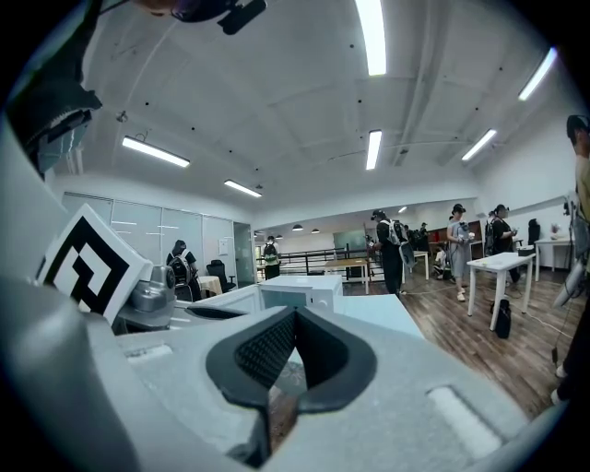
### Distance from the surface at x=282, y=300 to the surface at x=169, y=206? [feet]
Straight line: 11.1 ft.

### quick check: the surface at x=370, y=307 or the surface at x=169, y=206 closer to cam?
The surface at x=370, y=307 is nearer the lens.

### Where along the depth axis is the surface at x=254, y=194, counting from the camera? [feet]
11.4 ft.

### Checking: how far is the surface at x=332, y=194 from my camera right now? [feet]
13.4 ft from the camera.

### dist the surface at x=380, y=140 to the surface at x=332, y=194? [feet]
About 7.8 ft.

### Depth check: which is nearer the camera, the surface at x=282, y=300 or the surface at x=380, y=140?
The surface at x=282, y=300 is closer to the camera.

